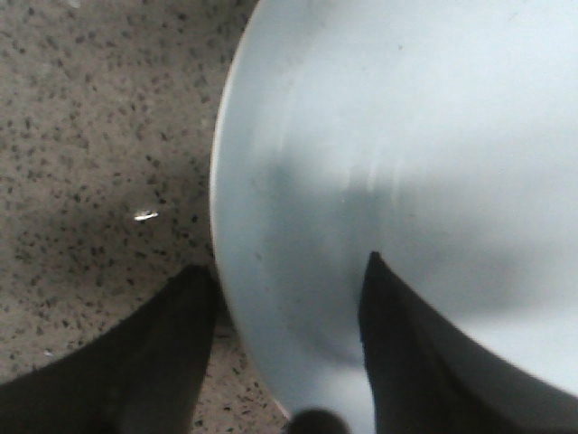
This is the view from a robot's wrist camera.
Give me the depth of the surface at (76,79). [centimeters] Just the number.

11.9

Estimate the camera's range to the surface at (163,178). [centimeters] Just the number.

12.4

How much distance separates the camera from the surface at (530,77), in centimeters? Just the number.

12.1

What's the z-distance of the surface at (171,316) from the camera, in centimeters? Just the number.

9.2

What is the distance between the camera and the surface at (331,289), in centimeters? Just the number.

12.8

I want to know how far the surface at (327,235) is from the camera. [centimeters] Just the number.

12.5

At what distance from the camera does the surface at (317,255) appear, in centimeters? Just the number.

12.6

